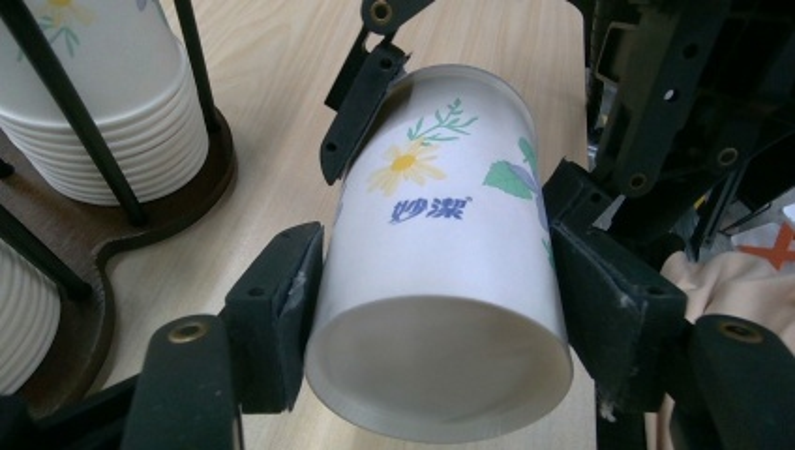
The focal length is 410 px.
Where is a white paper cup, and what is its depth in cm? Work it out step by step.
Location: (439, 360)
Edge pixels: (325, 274), (549, 238)
Apparent size = sqrt((549 - 325)**2 + (274 - 238)**2) = 227 px
True size ~ 4.3 cm
Depth = focal length * true size / apparent size = 410 * 4.3 / 227 = 7.8 cm
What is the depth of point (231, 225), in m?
0.203
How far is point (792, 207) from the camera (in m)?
1.127
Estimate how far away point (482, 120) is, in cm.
9.2
